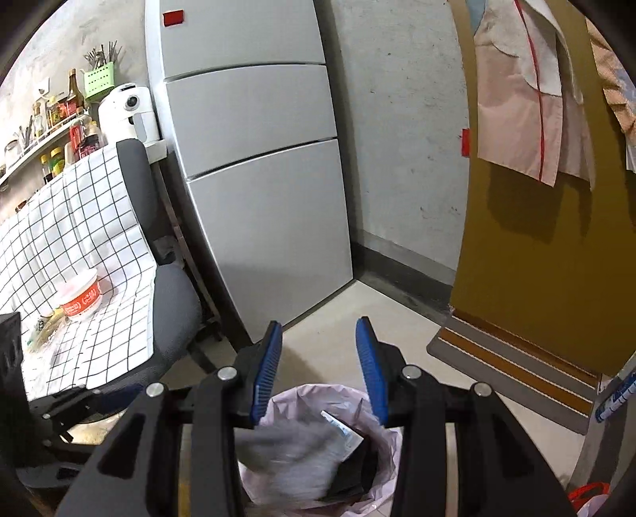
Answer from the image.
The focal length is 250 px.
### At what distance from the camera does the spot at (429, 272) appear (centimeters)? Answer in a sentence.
The depth at the spot at (429, 272) is 82.7 centimeters.

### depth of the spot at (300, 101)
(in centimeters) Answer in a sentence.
In camera coordinates, the spot at (300, 101) has a depth of 59.8 centimeters.

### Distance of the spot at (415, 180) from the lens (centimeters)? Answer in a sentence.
The spot at (415, 180) is at a depth of 69.9 centimeters.

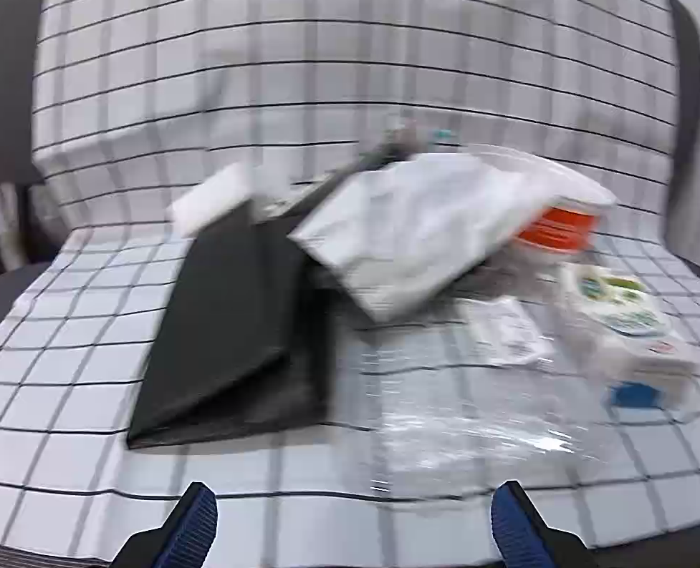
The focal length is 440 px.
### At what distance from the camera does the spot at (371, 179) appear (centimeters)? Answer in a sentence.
The depth at the spot at (371, 179) is 25.9 centimeters.

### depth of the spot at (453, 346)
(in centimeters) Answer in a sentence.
In camera coordinates, the spot at (453, 346) has a depth of 25.0 centimeters.

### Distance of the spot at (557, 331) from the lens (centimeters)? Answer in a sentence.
The spot at (557, 331) is at a depth of 27.7 centimeters.

